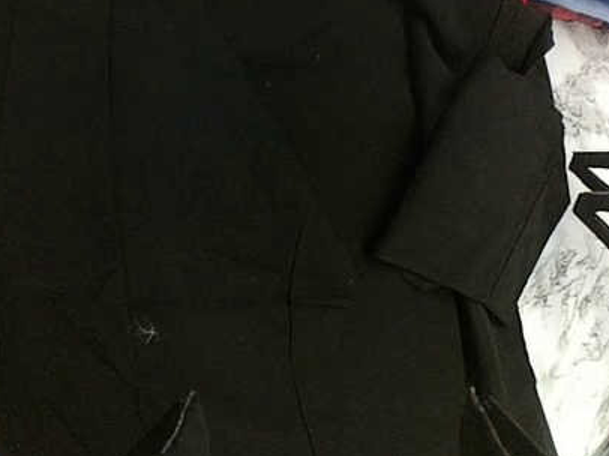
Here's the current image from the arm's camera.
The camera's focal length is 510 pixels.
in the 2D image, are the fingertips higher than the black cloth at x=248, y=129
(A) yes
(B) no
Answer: B
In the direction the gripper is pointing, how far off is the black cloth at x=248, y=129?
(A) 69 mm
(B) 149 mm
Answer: B
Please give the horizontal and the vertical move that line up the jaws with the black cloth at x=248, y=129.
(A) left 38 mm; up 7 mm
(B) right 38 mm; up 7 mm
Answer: A
